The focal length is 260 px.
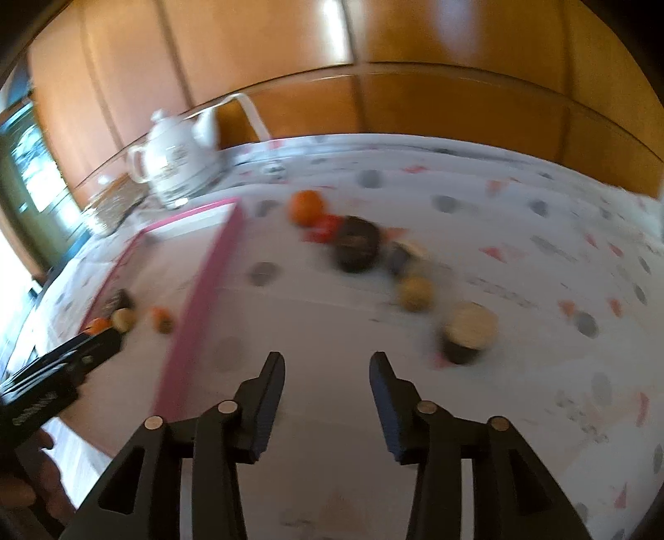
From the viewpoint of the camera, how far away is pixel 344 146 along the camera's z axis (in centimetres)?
39.5

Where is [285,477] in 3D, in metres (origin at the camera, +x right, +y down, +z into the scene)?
(-0.023, 0.109, 0.117)

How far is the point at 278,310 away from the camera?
0.652 ft

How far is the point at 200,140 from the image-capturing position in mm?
360

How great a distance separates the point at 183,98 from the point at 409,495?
2.391 feet

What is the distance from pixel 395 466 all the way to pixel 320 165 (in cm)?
39.7

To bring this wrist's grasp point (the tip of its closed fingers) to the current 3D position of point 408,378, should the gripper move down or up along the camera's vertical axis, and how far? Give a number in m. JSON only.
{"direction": "down", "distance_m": 0.020}

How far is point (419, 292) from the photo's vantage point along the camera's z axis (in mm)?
169

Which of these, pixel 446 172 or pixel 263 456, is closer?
pixel 263 456

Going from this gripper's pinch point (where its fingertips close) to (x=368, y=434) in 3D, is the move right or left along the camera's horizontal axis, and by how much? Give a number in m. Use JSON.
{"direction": "right", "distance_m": 0.024}

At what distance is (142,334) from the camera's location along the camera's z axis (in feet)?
0.673

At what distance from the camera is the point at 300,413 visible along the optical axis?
144mm

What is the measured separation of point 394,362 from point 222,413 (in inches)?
4.63

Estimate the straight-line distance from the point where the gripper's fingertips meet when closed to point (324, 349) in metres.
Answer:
0.042

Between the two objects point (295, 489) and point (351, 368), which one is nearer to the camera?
point (295, 489)

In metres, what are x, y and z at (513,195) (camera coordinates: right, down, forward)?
(0.235, -0.117, 0.239)

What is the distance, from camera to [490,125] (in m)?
0.299

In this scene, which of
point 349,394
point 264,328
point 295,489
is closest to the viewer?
point 295,489

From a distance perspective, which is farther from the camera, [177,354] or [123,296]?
[123,296]

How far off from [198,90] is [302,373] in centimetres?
59.6

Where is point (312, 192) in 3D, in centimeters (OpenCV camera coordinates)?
(-1.4, -10.1, 25.4)

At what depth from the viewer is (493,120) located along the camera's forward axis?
290 mm

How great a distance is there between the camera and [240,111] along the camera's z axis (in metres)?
0.411

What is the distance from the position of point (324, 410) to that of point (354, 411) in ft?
0.060

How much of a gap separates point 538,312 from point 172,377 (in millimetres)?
287

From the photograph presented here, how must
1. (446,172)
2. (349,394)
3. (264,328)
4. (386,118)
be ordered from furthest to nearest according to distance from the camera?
(386,118), (446,172), (264,328), (349,394)

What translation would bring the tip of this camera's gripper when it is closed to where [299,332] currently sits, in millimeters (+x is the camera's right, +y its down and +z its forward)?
(-20, -5, 54)
